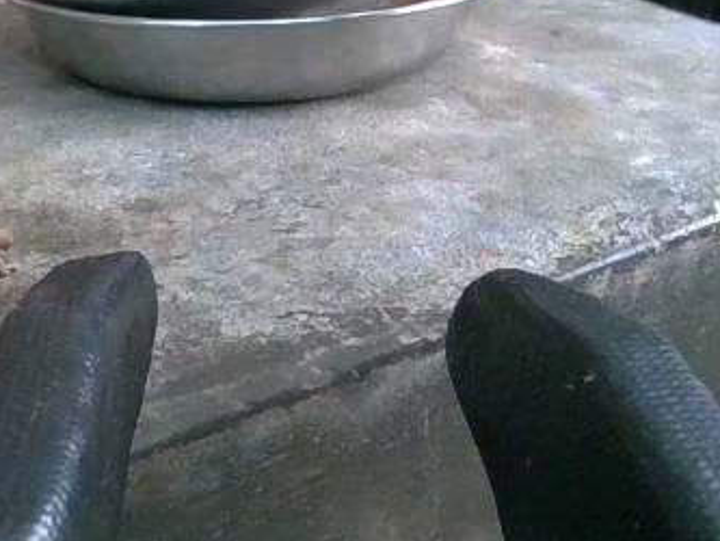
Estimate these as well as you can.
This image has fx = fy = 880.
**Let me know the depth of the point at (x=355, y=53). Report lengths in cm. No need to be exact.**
Somewhere near 25 centimeters.

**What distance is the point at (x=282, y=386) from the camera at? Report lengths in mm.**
I'd estimate 146 millimeters.

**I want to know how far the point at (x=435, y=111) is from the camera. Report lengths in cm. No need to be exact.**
25 centimeters.

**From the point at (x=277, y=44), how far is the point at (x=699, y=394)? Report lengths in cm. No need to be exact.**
Approximately 18 centimeters.

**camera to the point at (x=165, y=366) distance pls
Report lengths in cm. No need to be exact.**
I'd estimate 14 centimeters.

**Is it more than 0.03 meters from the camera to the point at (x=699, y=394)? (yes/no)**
yes

